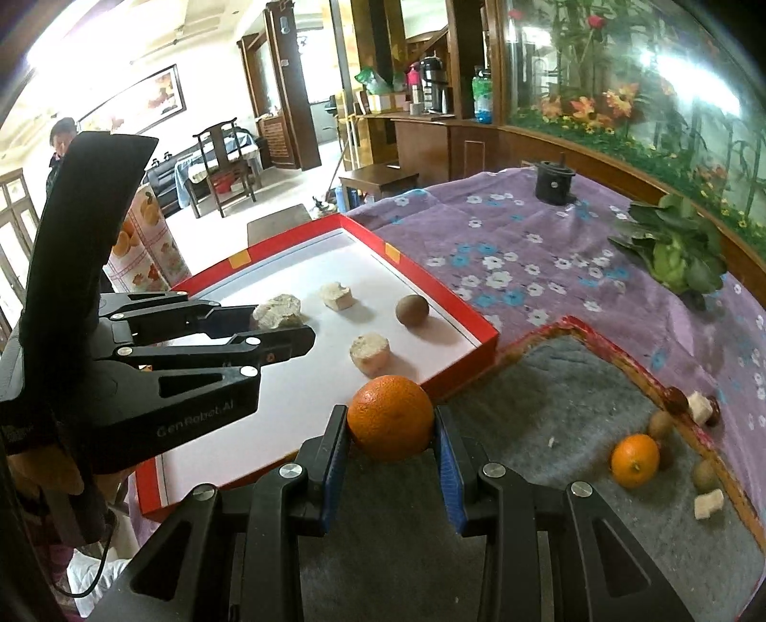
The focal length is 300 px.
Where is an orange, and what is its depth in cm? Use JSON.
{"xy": [390, 416], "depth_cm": 10.0}
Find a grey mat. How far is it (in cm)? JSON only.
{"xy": [551, 383], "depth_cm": 18.0}
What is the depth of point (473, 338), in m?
0.207
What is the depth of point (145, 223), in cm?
40.9
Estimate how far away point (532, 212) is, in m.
0.362
